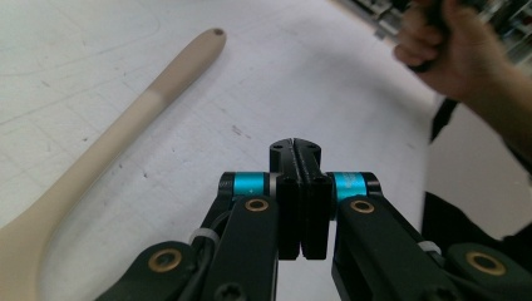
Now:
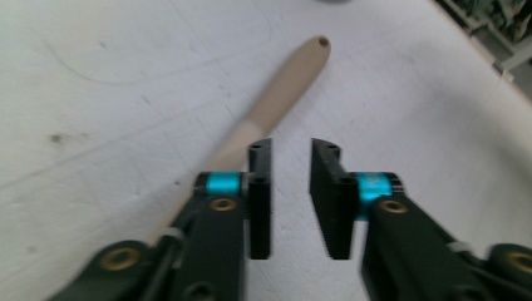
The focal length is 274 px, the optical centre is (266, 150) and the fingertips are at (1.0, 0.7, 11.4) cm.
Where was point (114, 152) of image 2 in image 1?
[21, 123]
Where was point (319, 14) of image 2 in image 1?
[204, 8]
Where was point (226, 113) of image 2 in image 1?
[124, 87]
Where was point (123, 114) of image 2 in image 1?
[25, 96]
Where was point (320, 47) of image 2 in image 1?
[216, 36]
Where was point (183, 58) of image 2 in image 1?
[77, 50]
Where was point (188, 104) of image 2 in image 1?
[87, 84]
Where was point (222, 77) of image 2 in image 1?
[117, 61]
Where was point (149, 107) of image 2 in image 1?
[50, 89]
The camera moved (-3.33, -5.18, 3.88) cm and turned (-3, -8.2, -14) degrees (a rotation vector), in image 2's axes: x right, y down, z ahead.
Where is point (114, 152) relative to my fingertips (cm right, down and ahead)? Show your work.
In image 1: (21, 123)
Lens distortion: small
Corrected for the turn = (21, 123) rotated by (3, 8.2, 14) degrees = (95, 63)
Disparity in y = 63 - 152 = -89 px
Pixels from centre = 63 - 150 = -87 px
Depth = (focal length * move down - pixels from centre * move ahead) / disparity = (274 * (-5.18) - (-87) * 3.88) / (-89) = (-1419.32 - (-337.56)) / (-89) = -1081.76 / (-89) = 12.2 cm
Right of the camera = (x - centre x) * depth / focal length = (114 - 266) * 12.2 / 274 = -6.8 cm
Down from the camera = (y - centre y) * depth / focal length = (152 - 150) * 12.2 / 274 = 0.1 cm
From the fingertips = (right, down, depth) - fingertips = (-6.8, 0.1, 12.2) - (1.0, 0.7, 11.4) = (-7.8, -0.6, 0.8) cm
Between the fingers? no
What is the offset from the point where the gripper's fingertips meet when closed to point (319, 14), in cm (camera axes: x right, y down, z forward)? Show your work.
In image 1: (204, 8)
Lens distortion: small
Corrected for the turn = (204, 8) rotated by (3, 8.2, 14) degrees = (281, -15)
Disparity in x = 281 - 319 = -38 px
Pixels from centre = 281 - 266 = 15 px
Depth = (focal length * move right - pixels from centre * move ahead) / disparity = (274 * (-3.33) - 15 * 3.88) / (-38) = (-912.42 - 58.2) / (-38) = -970.62 / (-38) = 25.5 cm
Right of the camera ≈ 5.0 cm
Down from the camera ≈ -12.8 cm
From the fingertips = (right, down, depth) - fingertips = (5.0, -12.8, 25.5) - (1.0, 0.7, 11.4) = (4.0, -13.5, 14.1) cm
Between the fingers? no
